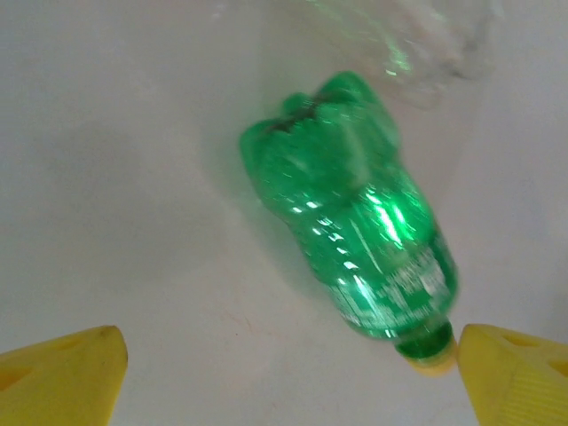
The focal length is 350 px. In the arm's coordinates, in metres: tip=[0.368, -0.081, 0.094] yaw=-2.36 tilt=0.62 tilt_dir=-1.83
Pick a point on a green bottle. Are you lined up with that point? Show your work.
Green bottle: pixel (356, 240)
Where the gripper would land if lowered straight down: (203, 270)
Gap right in the image ≈ 0.042 m
Gap up in the image ≈ 0.019 m
Image right, in the arm's axes = (cos(yaw), sin(yaw)) = (cos(-2.36), sin(-2.36)) = (-0.710, -0.704)
Image up, in the arm's axes = (-sin(yaw), cos(yaw)) = (0.704, -0.710)
Move = gap right × image right + gap up × image up = 0.042 × (-0.710, -0.704) + 0.019 × (0.704, -0.710) = (-0.016, -0.043) m
New position = tip + move = (0.368, -0.081) + (-0.016, -0.043) = (0.352, -0.124) m
Distance to move = √((-0.016)² + (-0.043)²) = 0.046 m
Lined up (within 0.02 m)? 0.046 ≥ 0.02, so no
